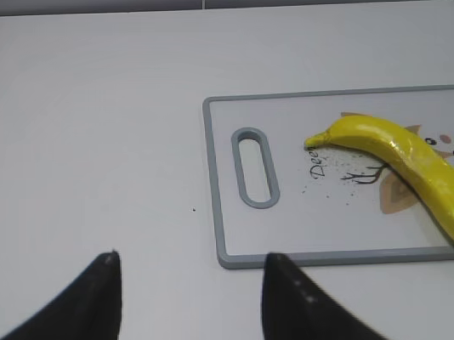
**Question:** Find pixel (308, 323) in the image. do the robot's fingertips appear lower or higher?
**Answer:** higher

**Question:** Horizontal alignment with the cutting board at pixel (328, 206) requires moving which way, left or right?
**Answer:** right

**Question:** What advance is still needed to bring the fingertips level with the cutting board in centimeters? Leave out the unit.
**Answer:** 26.6

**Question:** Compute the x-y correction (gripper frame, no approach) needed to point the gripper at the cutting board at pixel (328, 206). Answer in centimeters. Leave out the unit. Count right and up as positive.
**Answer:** [13.5, -9.8]

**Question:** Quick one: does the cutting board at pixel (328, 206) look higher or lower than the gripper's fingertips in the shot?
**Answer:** higher

